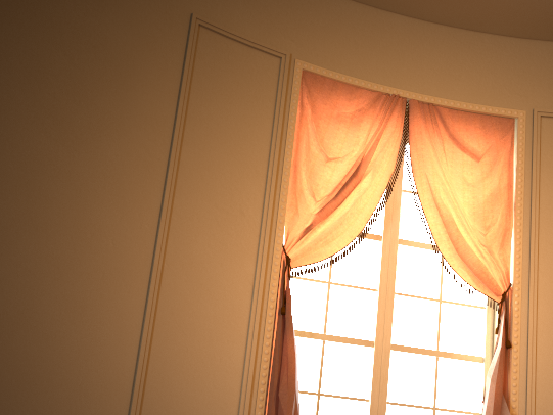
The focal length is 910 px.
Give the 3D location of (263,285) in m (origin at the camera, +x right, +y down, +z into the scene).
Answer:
(-0.07, 0.39, 4.59)

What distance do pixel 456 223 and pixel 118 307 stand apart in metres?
1.93

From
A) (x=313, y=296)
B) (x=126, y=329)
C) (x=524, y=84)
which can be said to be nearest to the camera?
(x=126, y=329)

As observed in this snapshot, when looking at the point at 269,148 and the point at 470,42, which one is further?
the point at 470,42

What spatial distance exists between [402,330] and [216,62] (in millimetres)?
1737

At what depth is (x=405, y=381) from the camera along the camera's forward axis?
4.86 meters

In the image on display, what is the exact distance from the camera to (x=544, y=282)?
16.0ft

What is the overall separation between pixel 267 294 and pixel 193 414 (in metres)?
0.72

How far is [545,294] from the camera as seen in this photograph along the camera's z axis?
485 cm

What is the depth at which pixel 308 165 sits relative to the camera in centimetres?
494

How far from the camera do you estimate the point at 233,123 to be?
483cm

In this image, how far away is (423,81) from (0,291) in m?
2.66

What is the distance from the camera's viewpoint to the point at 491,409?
4.55 metres

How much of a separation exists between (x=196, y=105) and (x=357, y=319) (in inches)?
55.3

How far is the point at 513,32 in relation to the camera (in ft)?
17.8

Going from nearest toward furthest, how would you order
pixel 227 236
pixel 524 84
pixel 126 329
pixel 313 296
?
pixel 126 329
pixel 227 236
pixel 313 296
pixel 524 84

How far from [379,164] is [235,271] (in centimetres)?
106

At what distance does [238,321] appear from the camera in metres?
4.50

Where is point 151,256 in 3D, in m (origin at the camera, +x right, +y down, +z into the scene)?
(-0.58, 0.23, 4.39)

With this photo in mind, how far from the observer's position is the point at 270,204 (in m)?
4.75

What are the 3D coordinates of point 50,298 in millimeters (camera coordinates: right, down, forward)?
(-958, 398, 4045)

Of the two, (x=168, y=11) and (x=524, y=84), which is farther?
(x=524, y=84)

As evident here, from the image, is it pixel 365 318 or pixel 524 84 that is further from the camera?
pixel 524 84
